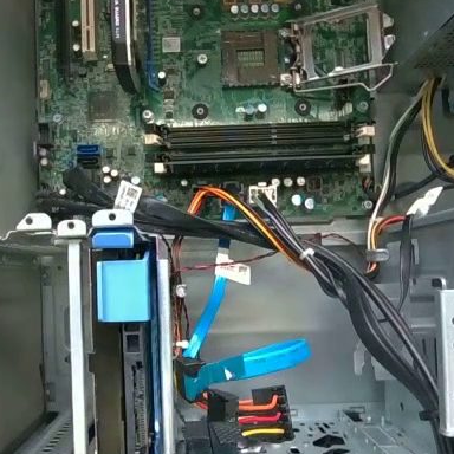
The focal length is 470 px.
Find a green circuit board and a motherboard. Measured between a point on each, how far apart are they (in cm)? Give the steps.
Green circuit board: pixel (212, 51), depth ~ 34.3 cm
Motherboard: pixel (183, 83), depth ~ 34.4 cm
Difference across the image ~ 3.1 cm
Depth difference = 34.4 - 34.3 = 0.1 cm
Distance = sqrt(difference across the image**2 + depth difference**2) = sqrt(3.1**2 + 0.1**2) = 3.1 cm
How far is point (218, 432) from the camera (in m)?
0.150
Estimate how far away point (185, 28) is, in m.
0.345
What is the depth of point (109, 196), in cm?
27.8
